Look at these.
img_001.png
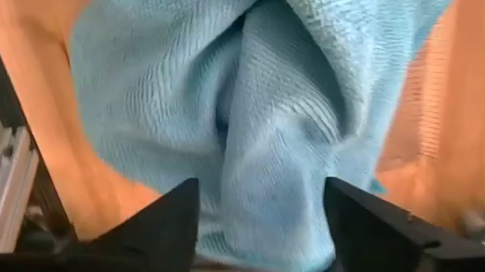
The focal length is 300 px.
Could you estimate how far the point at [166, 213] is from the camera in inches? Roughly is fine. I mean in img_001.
~3 in
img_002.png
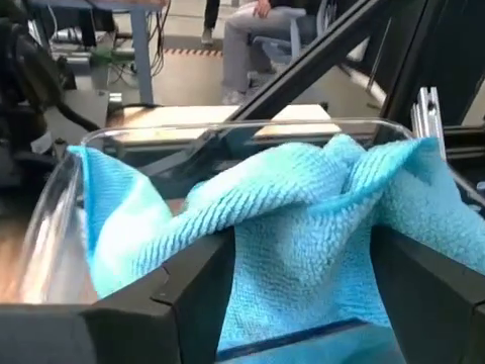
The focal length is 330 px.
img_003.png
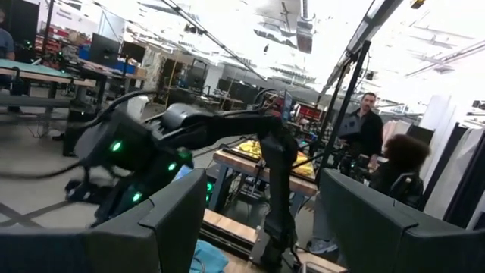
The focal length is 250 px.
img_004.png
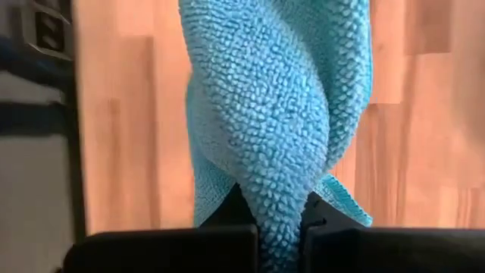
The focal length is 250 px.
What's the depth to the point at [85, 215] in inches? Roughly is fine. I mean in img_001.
~10 in
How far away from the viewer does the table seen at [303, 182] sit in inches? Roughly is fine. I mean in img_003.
~68 in
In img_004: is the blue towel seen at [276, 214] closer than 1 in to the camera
no
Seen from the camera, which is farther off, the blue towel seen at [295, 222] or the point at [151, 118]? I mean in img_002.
the point at [151, 118]
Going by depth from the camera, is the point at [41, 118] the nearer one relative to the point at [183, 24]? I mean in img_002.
yes
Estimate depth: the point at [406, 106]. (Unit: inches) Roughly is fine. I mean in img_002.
~12 in
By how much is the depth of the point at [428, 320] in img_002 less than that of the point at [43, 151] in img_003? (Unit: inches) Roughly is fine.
113 in
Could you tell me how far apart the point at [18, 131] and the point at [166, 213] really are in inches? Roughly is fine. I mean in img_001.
~8 in
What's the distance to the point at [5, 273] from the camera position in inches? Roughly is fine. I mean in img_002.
~10 in
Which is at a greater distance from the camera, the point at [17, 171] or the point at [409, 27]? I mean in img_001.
the point at [17, 171]
